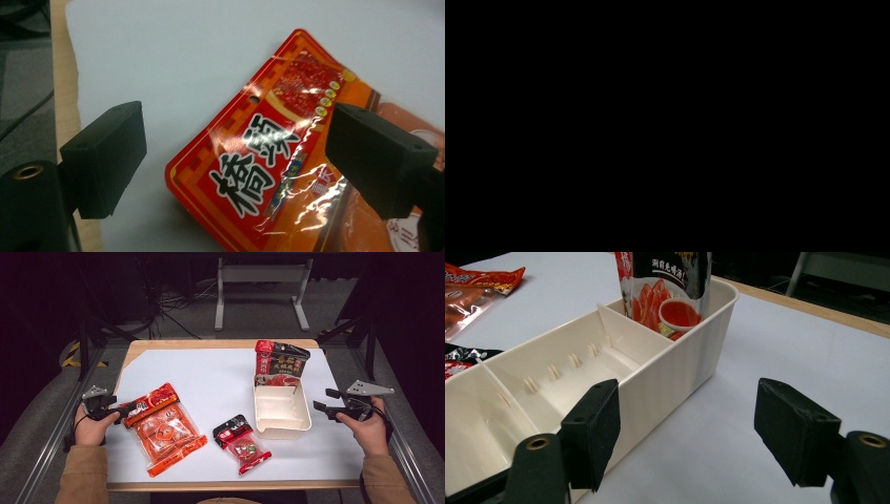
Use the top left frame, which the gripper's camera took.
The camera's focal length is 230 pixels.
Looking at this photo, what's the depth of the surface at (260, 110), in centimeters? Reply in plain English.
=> Seen from the camera, the surface at (260, 110) lies at a depth of 15.4 cm.
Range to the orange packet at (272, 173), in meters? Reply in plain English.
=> The orange packet at (272, 173) has a depth from the camera of 0.130 m.
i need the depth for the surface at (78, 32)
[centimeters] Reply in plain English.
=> Measured from the camera, the surface at (78, 32) is 16.9 cm away.
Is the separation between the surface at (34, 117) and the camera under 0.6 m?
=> nope
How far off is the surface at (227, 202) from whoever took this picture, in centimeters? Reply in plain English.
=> From the lens, the surface at (227, 202) is about 11.6 cm away.
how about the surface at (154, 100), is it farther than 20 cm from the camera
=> nope
